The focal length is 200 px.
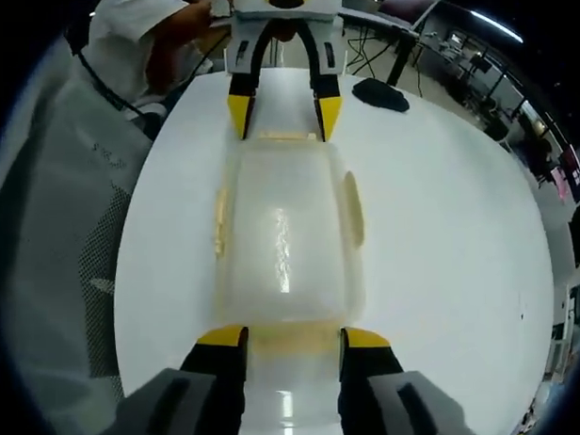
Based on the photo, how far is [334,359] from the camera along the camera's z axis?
122 mm

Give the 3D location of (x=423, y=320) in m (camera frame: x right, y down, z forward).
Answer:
(0.126, 0.094, 0.136)

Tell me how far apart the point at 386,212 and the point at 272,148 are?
0.13 meters

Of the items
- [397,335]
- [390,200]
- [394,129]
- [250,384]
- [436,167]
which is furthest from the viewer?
[394,129]

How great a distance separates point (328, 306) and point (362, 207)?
0.10m

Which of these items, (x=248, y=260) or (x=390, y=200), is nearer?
(x=248, y=260)

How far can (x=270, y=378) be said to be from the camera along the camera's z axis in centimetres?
11.2

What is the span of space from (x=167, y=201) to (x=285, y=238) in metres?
0.12

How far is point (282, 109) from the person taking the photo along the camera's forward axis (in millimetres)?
234

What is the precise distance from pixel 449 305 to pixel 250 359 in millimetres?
201

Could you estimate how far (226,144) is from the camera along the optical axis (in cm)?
20.1

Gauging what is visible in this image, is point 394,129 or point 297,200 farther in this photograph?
point 394,129

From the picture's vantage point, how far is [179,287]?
0.14m

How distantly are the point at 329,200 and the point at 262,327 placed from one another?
122mm

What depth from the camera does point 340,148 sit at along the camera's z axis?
210 mm

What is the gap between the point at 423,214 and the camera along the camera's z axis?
0.18 metres

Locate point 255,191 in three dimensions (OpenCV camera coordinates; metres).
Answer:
(-0.031, -0.024, 0.177)

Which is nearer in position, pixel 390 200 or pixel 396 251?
pixel 396 251

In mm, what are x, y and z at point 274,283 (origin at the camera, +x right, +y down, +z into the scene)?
(-12, 50, 144)

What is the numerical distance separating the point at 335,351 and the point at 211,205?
0.530 feet

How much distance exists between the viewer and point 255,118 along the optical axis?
223mm

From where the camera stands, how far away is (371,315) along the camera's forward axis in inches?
5.43

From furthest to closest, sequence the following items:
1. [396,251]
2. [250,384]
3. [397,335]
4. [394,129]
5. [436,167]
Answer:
[394,129]
[436,167]
[396,251]
[397,335]
[250,384]
